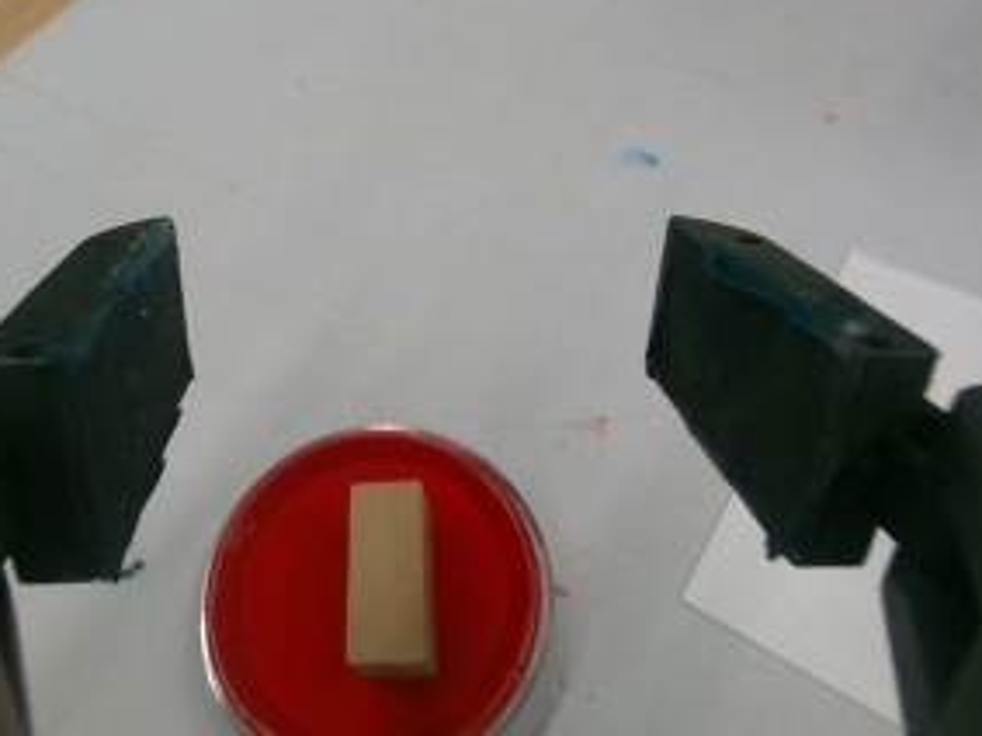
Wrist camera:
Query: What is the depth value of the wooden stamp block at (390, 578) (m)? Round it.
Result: About 0.15 meters from the camera.
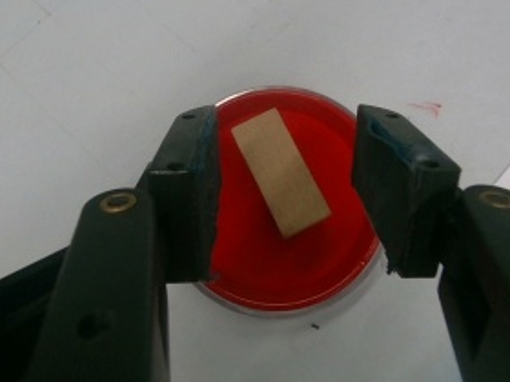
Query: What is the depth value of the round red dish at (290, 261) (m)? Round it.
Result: About 0.13 meters from the camera.
